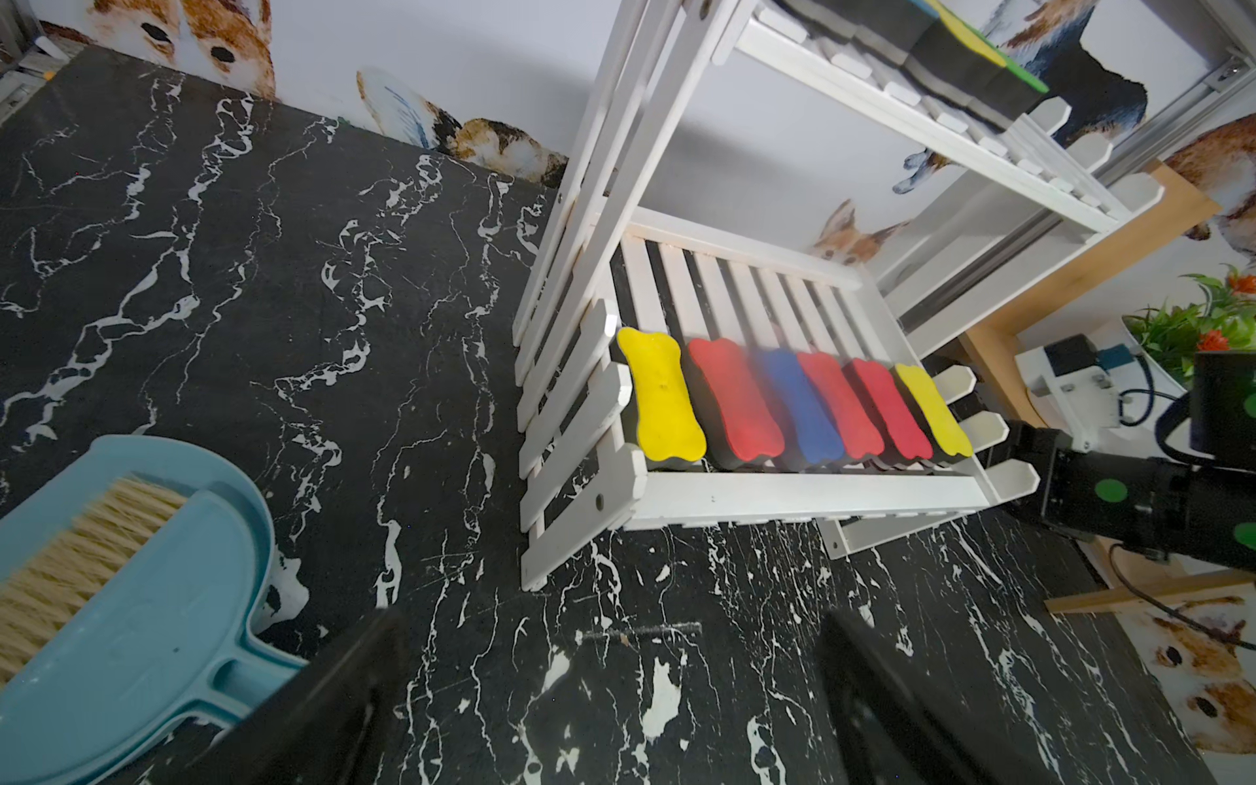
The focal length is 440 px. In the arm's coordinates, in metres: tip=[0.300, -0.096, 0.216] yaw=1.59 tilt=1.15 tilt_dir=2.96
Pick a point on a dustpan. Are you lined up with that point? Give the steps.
Dustpan: pixel (154, 658)
Spot straight below the gripper: (466, 693)
Error right in the image: about -0.140 m
Error up in the image: about 0.009 m
Image right, in the arm's axes = (cos(yaw), sin(yaw)) = (cos(1.59), sin(1.59)) = (-0.019, 1.000)
Image up, in the arm's axes = (-sin(yaw), cos(yaw)) = (-1.000, -0.019)
Move = error right * image right + error up * image up = -0.140 * (-0.019, 1.000) + 0.009 * (-1.000, -0.019) = (-0.006, -0.140) m
New position = tip + move = (0.300, -0.096) + (-0.006, -0.140) = (0.294, -0.236) m
Distance to move = sqrt((-0.006)^2 + (-0.140)^2) = 0.140 m
Lined up (within 0.02 m)? 0.140 >= 0.02, so no
